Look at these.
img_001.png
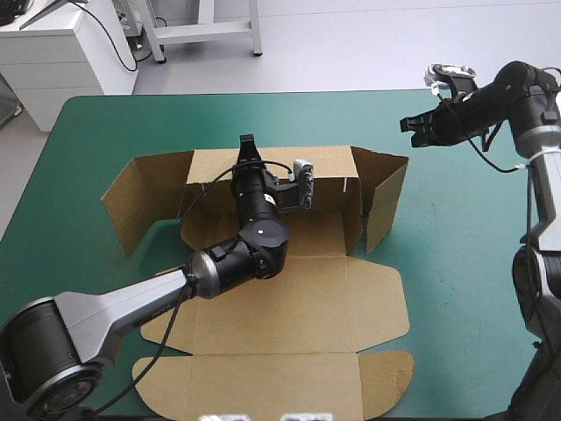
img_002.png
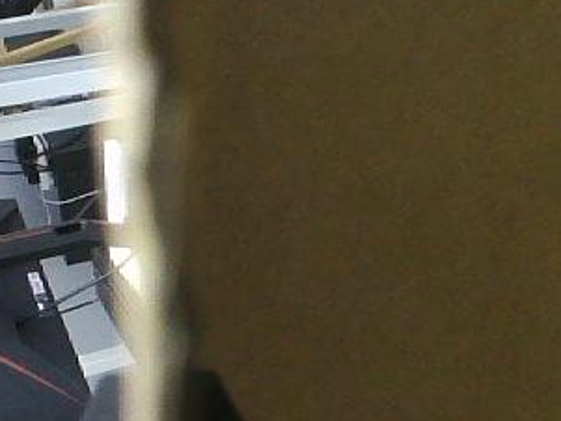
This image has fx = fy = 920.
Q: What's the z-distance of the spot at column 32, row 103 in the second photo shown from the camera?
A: 197 centimeters.
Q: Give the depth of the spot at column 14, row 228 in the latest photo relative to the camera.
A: 165 centimeters.
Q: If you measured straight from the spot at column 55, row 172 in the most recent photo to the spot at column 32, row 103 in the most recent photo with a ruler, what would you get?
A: 21 centimeters.
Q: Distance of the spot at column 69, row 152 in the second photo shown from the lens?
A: 216 centimeters.
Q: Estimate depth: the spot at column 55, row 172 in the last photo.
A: 213 centimeters.
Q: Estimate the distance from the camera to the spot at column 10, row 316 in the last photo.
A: 144 centimeters.
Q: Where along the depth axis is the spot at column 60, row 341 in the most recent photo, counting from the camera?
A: 141 centimeters.
